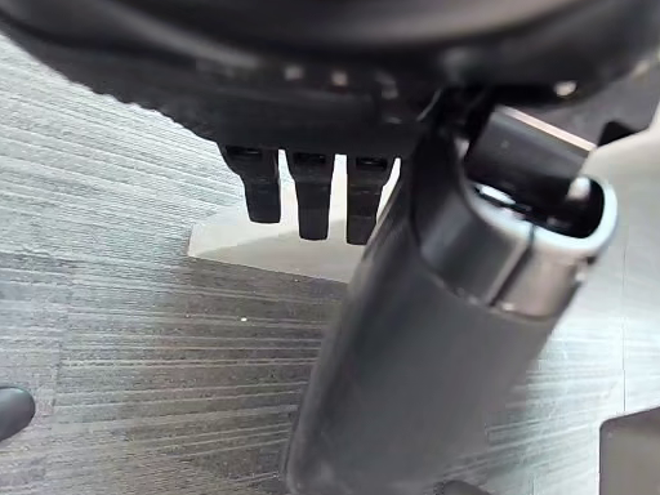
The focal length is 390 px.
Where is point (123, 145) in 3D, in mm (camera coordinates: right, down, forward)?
(-303, -152, 621)

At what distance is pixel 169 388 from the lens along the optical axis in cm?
61.5

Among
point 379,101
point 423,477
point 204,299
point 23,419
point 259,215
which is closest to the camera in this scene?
point 379,101

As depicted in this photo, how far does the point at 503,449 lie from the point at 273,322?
700 millimetres

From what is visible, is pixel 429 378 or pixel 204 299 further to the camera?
pixel 204 299

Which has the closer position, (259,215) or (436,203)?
(436,203)

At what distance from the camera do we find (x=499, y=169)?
0.190 feet

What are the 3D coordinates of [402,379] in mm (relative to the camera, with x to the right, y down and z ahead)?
(13, 23, 68)

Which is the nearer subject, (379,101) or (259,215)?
(379,101)

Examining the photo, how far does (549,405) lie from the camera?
1.074m

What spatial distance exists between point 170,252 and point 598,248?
0.644 metres

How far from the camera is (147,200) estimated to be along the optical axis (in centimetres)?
62.8

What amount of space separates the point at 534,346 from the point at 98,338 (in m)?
0.629

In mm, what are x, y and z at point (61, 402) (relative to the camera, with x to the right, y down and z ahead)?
(-343, 200, 554)

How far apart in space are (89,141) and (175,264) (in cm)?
21.0

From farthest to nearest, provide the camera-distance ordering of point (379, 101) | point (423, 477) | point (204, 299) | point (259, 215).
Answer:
point (204, 299) → point (259, 215) → point (423, 477) → point (379, 101)

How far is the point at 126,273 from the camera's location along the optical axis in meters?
0.604

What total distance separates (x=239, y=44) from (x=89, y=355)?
2.075 ft

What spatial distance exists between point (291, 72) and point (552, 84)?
3.6 centimetres

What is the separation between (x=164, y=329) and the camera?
619 mm

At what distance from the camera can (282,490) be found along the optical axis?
2.230ft

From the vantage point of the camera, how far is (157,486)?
59.4 centimetres

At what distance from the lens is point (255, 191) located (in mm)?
133
